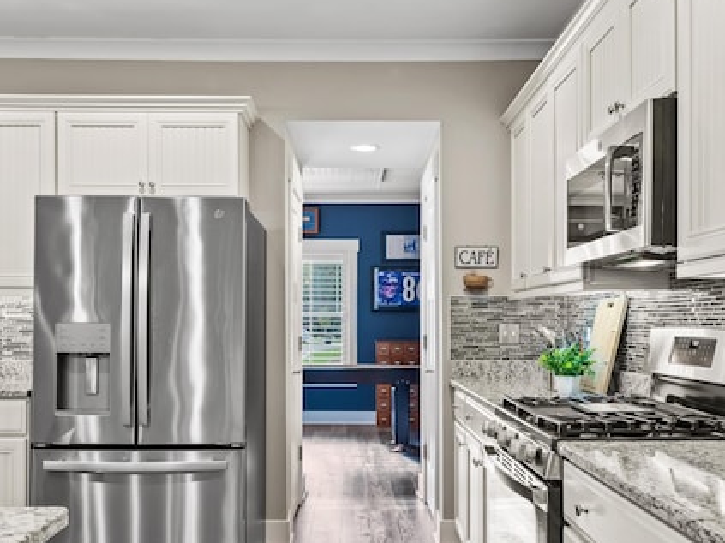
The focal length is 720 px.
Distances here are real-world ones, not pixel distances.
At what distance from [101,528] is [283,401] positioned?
122 cm

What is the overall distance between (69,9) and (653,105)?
2.90m

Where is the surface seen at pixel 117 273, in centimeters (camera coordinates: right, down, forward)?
(-107, 1, 313)

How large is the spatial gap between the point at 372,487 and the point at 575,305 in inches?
88.1

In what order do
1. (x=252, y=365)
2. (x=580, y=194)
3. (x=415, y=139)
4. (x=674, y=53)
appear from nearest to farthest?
1. (x=674, y=53)
2. (x=580, y=194)
3. (x=252, y=365)
4. (x=415, y=139)

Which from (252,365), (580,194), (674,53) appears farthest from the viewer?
(252,365)

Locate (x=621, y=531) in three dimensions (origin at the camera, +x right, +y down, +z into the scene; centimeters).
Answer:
(55, 55, 150)

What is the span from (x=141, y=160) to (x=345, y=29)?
4.19 feet

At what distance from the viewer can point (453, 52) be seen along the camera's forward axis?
13.4 ft

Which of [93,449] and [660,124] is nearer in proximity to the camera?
[660,124]

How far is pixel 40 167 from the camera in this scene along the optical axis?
146 inches

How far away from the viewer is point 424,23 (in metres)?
3.80

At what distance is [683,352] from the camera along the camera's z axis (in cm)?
255

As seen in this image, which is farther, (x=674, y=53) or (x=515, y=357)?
(x=515, y=357)

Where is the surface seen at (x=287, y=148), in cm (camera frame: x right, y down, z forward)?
(-43, -70, 413)

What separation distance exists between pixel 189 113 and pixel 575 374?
2.28 m

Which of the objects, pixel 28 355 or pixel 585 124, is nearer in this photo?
pixel 585 124

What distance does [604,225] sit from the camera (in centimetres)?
240

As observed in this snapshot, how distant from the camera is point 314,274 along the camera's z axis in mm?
8534

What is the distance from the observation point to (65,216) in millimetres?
3148

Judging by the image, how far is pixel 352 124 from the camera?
4.16m

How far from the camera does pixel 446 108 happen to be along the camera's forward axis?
412 centimetres

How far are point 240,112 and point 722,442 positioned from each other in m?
2.77
